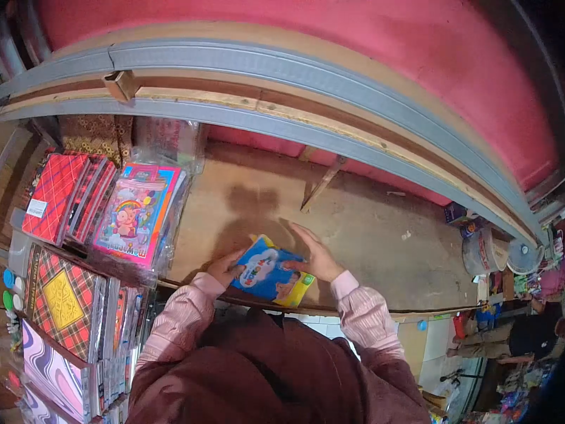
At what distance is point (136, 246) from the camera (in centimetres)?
45.4

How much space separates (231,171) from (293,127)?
0.47m

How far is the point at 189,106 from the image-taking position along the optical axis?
0.722 feet

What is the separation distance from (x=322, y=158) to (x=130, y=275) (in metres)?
0.71

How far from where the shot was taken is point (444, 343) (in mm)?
1307

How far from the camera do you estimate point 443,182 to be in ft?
0.92

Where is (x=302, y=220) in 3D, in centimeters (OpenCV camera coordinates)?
(6.3, 2.6, 66.6)

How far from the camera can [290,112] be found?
0.23 meters

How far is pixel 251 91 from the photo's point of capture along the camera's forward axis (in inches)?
9.29

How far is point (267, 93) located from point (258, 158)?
18.92 inches

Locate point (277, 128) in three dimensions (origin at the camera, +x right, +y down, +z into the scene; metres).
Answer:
(-0.004, -0.099, 0.243)

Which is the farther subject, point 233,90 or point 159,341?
point 159,341

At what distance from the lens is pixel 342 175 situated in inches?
30.03

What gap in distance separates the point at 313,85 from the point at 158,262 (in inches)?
20.50

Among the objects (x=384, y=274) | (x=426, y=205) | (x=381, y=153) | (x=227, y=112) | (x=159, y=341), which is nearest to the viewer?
(x=227, y=112)

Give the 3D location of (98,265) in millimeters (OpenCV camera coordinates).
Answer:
(-482, 146, 406)

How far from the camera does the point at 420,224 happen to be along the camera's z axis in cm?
78.7

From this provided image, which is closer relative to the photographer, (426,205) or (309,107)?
(309,107)

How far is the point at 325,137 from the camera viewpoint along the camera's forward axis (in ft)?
0.82

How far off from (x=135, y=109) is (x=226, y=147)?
0.48 m

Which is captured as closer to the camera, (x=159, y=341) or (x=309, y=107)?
(x=309, y=107)

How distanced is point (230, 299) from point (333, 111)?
45.8 cm

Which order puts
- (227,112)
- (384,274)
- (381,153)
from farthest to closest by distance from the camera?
1. (384,274)
2. (381,153)
3. (227,112)
